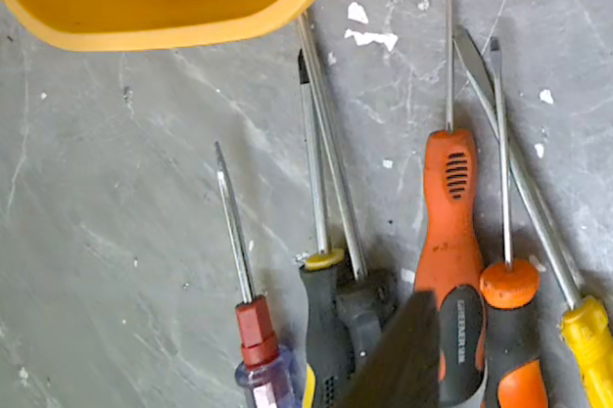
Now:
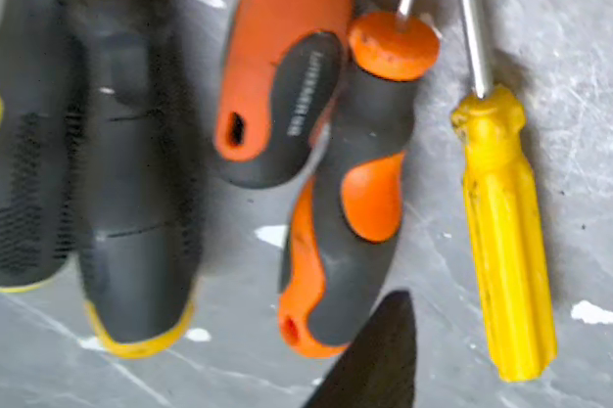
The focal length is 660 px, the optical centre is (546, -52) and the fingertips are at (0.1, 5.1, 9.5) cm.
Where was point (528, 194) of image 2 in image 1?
out of view
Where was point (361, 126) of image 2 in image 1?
[498, 347]
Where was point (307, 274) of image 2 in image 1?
out of view
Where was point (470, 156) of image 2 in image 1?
[576, 355]
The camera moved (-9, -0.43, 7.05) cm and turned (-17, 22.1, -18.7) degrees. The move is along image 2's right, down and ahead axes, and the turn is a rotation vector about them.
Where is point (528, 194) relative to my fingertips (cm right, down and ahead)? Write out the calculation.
Match in image 1: out of view, so can't triangulate
Depth by eye ≈ 16.7 cm
Right of the camera ≈ -0.5 cm
Down from the camera ≈ 5.8 cm
From the fingertips = (right, down, depth) − fingertips = (-0.5, 5.8, 16.7) − (0.1, 5.1, 9.5) = (-0.6, 0.7, 7.2) cm
Would the fingertips close on that exact spot? no
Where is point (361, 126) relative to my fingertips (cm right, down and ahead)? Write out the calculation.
Match in image 1: (498, 347)
Lens distortion: small
With the camera's turn undone = (498, 347) rotated by (17, -22.1, 18.7) degrees = (145, 74)
Parallax in x = 145 − 361 = -216 px
Pixels from centre = 145 − 546 = -401 px
Depth = (focal length × move right − pixels from centre × move ahead) / parallax = (660 × (-9) − (-401) × 7.05) / (-216) = (-5940 − (-2827.05)) / (-216) = -3112.95 / (-216) = 14.4 cm
Right of the camera ≈ -4.0 cm
Down from the camera ≈ 3.6 cm
From the fingertips = (right, down, depth) − fingertips = (-4.0, 3.6, 14.4) − (0.1, 5.1, 9.5) = (-4.1, -1.5, 4.9) cm
Would the fingertips close on that exact spot? no
